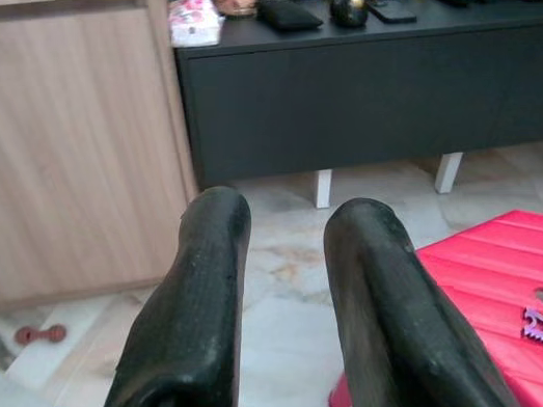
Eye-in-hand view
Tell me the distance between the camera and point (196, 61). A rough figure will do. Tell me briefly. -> Measured from the camera, point (196, 61) is 83 cm away.
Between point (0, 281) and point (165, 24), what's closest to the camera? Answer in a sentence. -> Of point (0, 281) and point (165, 24), the one in front from the camera's view is point (165, 24).
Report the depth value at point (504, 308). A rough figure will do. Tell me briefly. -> Point (504, 308) appears at a camera distance of 50 cm.
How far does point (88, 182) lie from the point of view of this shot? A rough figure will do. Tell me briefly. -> From the lens, point (88, 182) is about 77 cm away.
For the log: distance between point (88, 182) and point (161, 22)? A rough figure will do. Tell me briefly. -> distance from point (88, 182) to point (161, 22) is roughly 32 cm
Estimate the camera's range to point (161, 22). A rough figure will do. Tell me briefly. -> The photo places point (161, 22) at a depth of 64 cm.
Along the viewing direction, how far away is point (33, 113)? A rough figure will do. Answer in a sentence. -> Relative to the camera, point (33, 113) sits at a depth of 67 cm.
